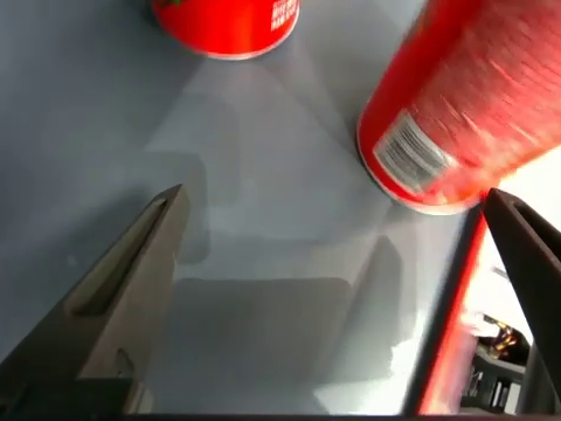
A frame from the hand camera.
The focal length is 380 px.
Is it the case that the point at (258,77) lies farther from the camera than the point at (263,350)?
Yes.
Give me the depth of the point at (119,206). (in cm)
The depth is 15.8 centimeters.
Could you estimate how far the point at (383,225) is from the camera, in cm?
Depth: 16.0 centimeters.
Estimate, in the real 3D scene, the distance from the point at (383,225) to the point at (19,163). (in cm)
The distance is about 15.0 centimeters.
